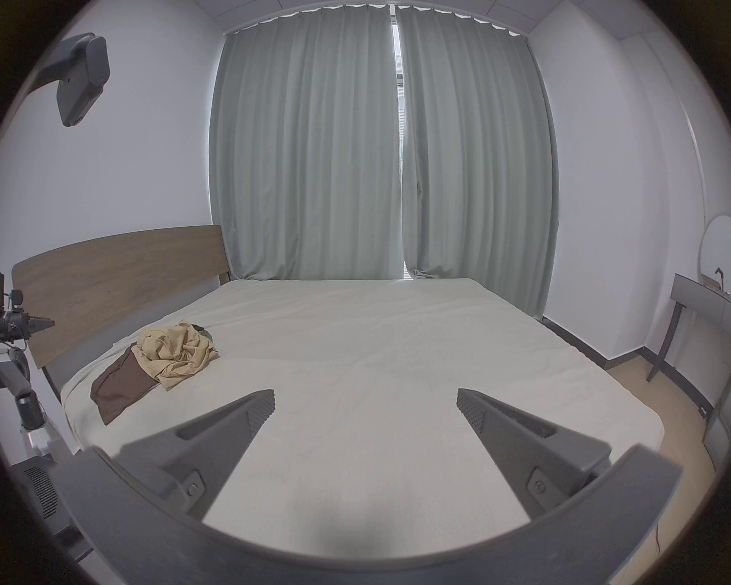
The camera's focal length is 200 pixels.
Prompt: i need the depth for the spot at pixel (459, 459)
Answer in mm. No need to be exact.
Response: 258

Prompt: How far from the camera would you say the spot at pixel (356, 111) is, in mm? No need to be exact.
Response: 1087

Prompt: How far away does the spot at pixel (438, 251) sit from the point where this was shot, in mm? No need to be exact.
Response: 1376

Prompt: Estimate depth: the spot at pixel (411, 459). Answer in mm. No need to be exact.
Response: 274

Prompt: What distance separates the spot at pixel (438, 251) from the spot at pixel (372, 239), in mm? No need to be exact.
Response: 490

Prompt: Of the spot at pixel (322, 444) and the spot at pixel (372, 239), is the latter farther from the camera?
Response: Yes

